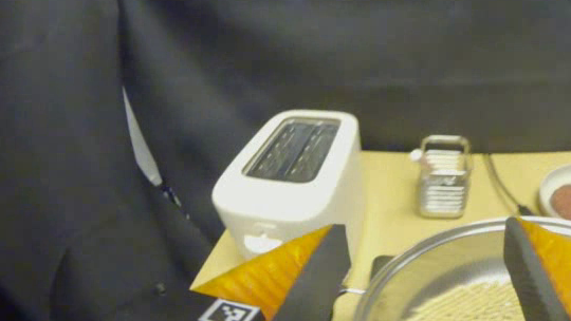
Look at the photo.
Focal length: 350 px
> Depth to the spot at 316,3, please. Roughly is fine.
521 mm.
> How far is the spot at 312,210 from me, looking through this camera? Roughly is fine.
344 mm.
> Which is farther out, the spot at 413,117 or the spot at 392,38?
The spot at 413,117.
> Please compare the spot at 475,139 and the spot at 247,240 and say which is nearer to the camera.
The spot at 247,240.
> How far away does the spot at 559,111 sit from the point where this was shot? Roughly is fine.
508 mm.
> How far is it from the spot at 316,3 over to the spot at 247,240? Roughly is fine.
436 mm.
> From the spot at 559,111, how far is the spot at 312,210? Roughly is fine.
563 mm.
